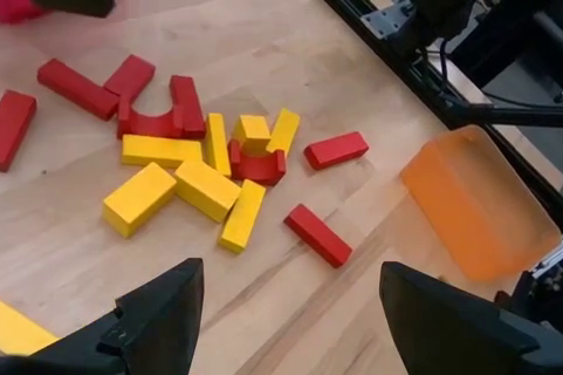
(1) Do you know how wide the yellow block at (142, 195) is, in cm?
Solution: 3.5 cm
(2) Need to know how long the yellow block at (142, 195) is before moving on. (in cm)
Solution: 6.6 cm
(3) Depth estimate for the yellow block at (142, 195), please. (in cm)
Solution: 32.3 cm
